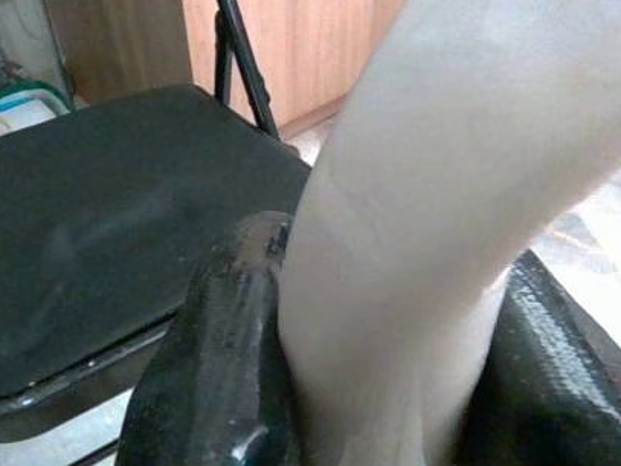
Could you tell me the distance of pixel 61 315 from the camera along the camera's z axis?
462 mm

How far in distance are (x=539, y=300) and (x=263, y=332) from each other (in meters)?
0.029

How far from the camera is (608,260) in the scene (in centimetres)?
112.5

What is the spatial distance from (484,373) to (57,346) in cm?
43.5

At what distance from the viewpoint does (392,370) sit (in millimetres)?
58

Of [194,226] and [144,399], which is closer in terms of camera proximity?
[144,399]

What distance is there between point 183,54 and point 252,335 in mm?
990

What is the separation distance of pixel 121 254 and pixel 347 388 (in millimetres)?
481

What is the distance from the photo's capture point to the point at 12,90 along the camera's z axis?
1.052 metres

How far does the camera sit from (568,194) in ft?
0.205

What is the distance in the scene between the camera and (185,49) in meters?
0.977

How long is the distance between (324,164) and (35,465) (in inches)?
33.78

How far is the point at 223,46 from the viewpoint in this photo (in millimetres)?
720

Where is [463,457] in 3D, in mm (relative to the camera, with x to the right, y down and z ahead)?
(18, 26, 71)

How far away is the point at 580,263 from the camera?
1.113 meters

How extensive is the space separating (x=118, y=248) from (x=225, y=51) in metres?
0.311

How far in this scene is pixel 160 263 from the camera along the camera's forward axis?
19.94 inches

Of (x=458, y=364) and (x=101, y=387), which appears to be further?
(x=101, y=387)

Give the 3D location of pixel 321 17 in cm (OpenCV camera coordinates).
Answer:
(2.0, -40.7, 118.6)

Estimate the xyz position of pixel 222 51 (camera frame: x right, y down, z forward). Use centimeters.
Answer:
(-10.3, -21.2, 72.7)
